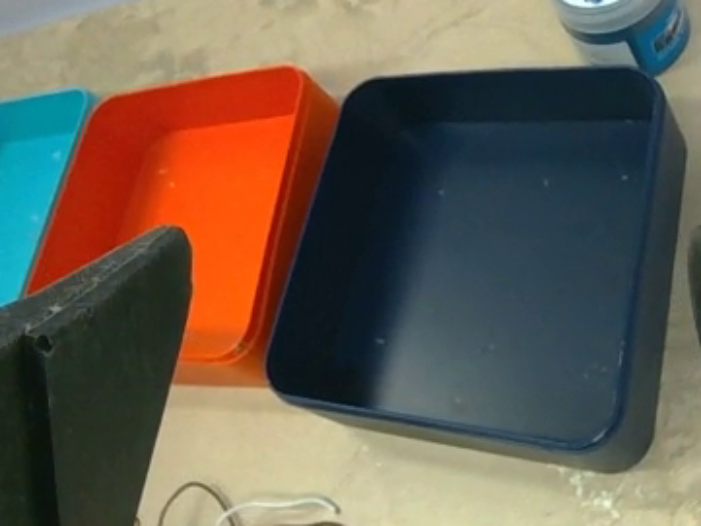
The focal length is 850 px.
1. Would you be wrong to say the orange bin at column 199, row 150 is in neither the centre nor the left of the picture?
yes
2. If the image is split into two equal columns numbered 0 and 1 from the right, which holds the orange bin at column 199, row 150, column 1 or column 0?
column 1
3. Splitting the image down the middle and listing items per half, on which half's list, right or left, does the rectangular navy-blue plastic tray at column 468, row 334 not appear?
left
